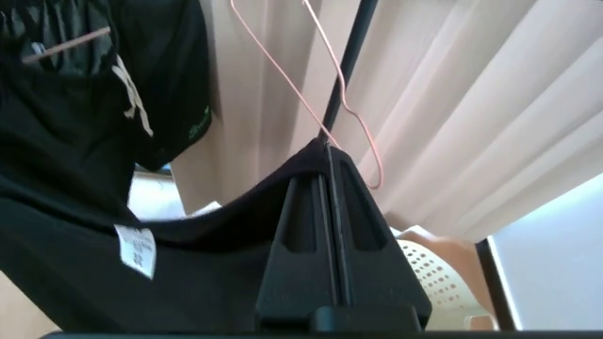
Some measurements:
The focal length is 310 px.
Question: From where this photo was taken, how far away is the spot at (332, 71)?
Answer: 29.2 in

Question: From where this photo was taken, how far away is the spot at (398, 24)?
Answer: 25.3 in

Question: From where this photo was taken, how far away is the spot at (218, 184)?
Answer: 47.6 in

